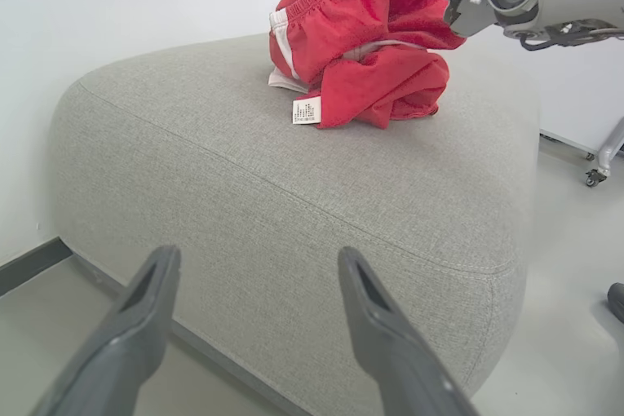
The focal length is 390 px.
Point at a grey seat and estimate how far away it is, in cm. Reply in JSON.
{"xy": [301, 195], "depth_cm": 36.0}
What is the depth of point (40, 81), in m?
0.500
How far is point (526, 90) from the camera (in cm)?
74.1
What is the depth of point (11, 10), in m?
0.426
